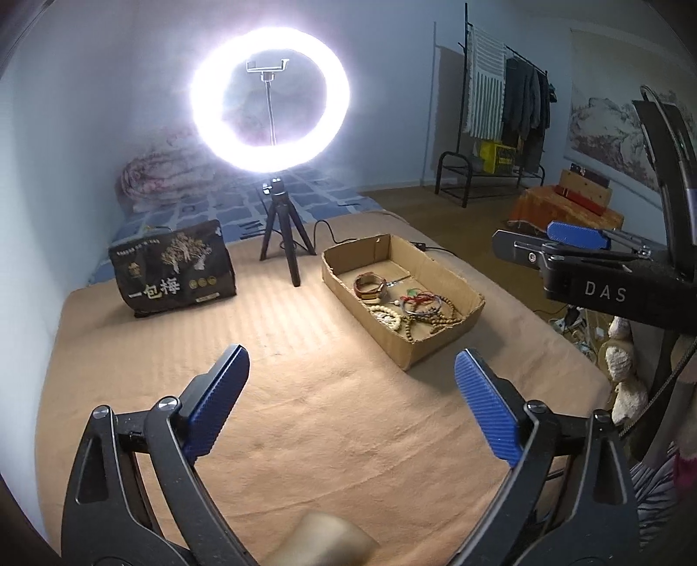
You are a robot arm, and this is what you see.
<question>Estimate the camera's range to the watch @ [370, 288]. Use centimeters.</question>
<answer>48.5 centimeters</answer>
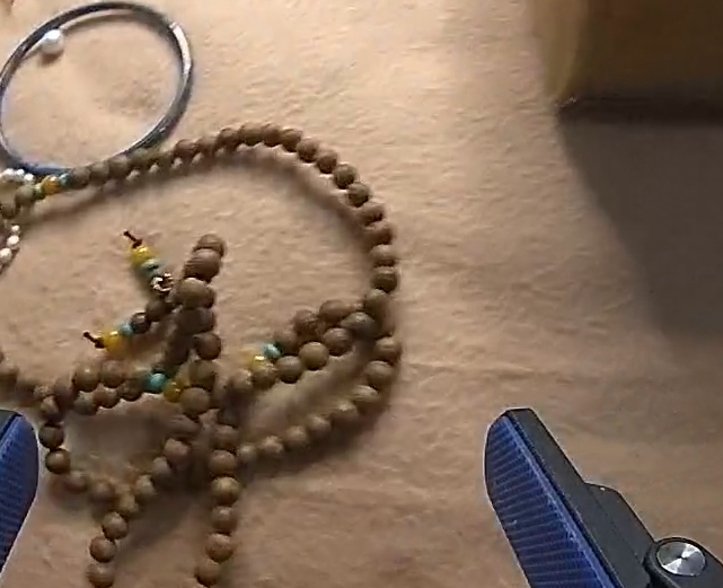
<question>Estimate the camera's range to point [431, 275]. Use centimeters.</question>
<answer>17.6 centimeters</answer>
